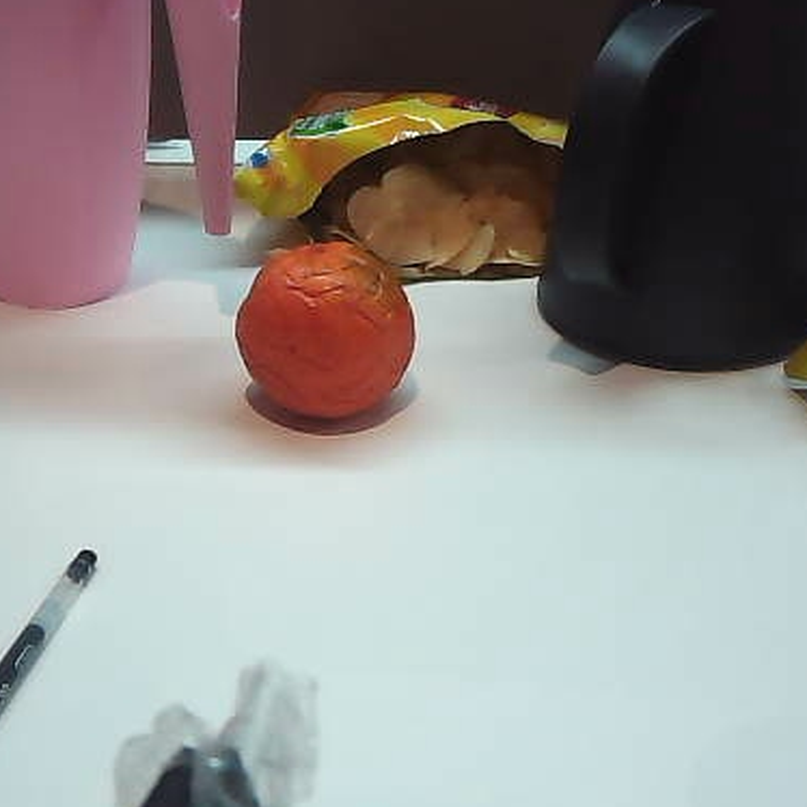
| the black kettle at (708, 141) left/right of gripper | right |
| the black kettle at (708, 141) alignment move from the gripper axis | right: 17 cm; down: 4 cm |
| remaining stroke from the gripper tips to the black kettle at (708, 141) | 33 cm |
